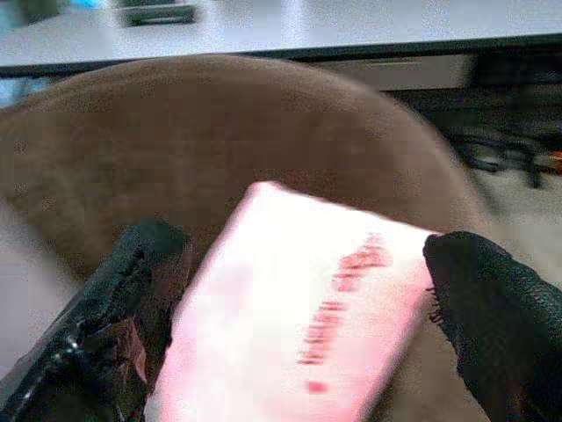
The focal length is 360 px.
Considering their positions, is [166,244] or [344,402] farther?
[344,402]

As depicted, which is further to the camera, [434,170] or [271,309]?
[434,170]

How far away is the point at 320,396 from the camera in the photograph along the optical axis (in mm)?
303

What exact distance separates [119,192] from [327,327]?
16.77 inches

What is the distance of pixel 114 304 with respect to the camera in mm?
61

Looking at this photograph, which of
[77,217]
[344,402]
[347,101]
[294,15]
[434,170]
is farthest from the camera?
[294,15]

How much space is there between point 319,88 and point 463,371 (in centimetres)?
48.1

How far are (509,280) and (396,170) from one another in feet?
1.226

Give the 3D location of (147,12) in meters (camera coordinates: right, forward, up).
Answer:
(-0.347, 0.911, 0.496)

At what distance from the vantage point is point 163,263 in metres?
0.078

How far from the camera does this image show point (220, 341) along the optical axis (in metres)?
0.362

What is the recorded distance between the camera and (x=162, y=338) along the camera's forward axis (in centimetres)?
7.5

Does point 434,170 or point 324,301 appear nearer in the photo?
point 324,301

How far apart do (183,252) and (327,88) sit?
463 millimetres

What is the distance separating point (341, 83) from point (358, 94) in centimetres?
3.7

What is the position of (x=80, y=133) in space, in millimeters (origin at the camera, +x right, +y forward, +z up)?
(-320, 564, 117)

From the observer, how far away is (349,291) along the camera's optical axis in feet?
1.040

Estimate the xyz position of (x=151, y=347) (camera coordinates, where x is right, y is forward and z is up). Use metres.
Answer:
(-0.026, 0.072, -0.028)

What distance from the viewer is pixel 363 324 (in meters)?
0.303

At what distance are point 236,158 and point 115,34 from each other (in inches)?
21.87

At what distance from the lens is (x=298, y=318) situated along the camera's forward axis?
32.6 centimetres

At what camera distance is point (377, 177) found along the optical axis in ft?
1.441

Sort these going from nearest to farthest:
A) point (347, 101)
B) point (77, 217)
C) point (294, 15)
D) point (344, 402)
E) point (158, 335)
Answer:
point (158, 335) < point (344, 402) < point (347, 101) < point (77, 217) < point (294, 15)
